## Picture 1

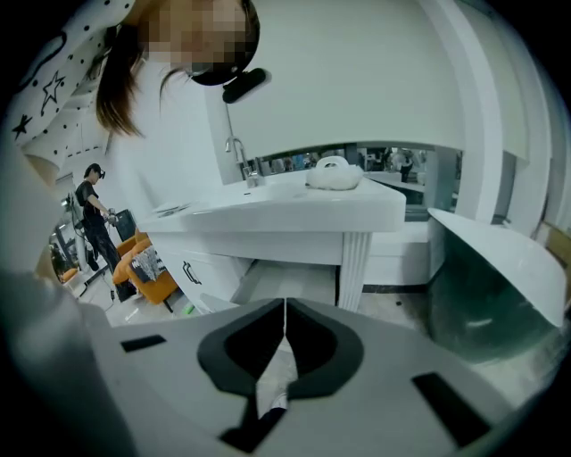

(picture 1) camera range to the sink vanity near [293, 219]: 18.9 centimetres
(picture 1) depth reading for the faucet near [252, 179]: 65.1 centimetres
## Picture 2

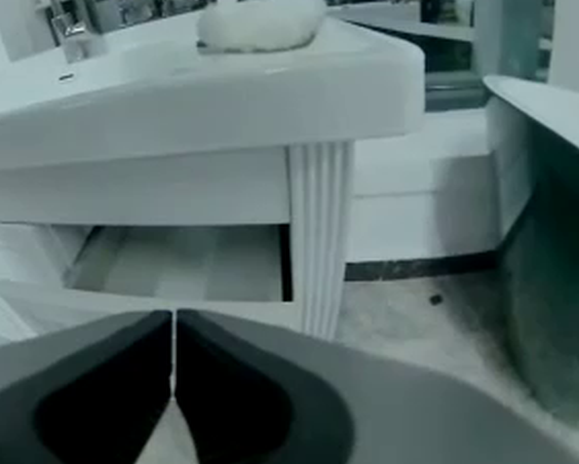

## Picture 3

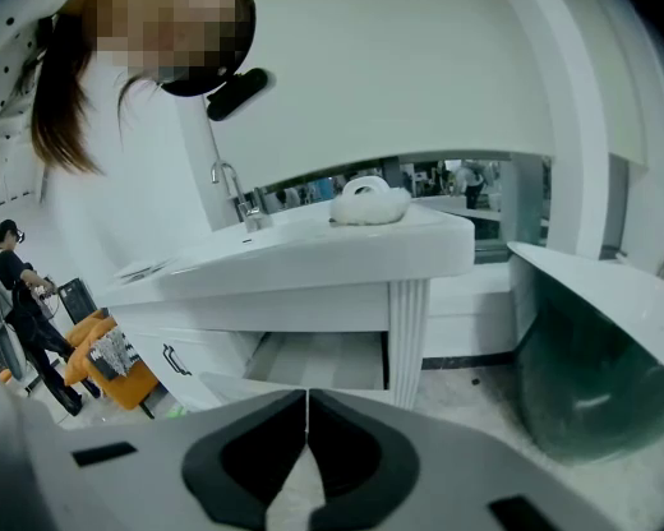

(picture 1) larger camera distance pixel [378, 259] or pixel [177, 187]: pixel [177, 187]
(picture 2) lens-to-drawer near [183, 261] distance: 42.3 centimetres
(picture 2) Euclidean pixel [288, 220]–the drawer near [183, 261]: 21.5 centimetres
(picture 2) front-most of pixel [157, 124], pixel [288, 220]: pixel [157, 124]
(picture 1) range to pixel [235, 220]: 22.6 centimetres
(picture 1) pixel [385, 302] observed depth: 73.7 centimetres
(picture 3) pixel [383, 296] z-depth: 23.1 centimetres
